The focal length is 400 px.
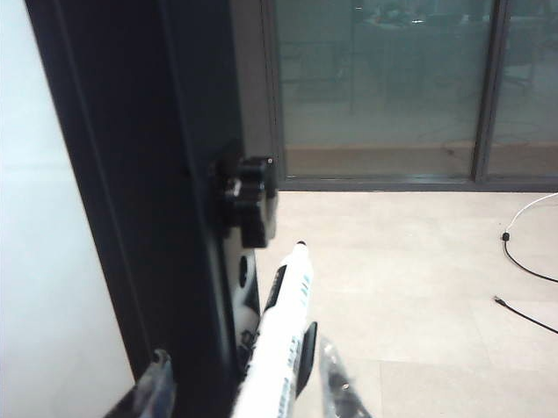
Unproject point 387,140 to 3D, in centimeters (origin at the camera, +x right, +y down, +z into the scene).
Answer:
(55.4, -34.9, 204.2)

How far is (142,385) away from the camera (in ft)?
0.285

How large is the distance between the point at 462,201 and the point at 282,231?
0.969 meters

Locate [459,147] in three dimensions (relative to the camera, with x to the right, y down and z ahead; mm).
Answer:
(914, -310, 2024)

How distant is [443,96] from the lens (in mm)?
1914

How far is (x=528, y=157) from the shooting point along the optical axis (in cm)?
201.9

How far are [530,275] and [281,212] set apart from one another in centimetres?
110.4

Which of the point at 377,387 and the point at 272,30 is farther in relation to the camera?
the point at 272,30

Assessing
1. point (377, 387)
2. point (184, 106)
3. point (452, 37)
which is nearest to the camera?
point (184, 106)

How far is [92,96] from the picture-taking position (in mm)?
71

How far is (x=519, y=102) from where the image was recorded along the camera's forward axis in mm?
1894

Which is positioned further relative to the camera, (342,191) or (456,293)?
(342,191)

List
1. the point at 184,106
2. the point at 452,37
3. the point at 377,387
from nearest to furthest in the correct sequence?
1. the point at 184,106
2. the point at 377,387
3. the point at 452,37

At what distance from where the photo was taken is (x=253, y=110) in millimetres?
2033

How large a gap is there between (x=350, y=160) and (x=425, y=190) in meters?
0.438

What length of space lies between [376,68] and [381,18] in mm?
213

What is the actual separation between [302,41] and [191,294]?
6.411ft

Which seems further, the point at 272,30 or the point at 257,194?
the point at 272,30

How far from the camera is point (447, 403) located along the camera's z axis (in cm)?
103.5

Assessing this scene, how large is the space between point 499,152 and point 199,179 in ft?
7.417

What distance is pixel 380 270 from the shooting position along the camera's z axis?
156.3cm

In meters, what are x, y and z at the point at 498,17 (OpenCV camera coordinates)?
(0.950, -0.830, 1.718)

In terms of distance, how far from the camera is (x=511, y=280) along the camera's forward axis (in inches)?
58.23
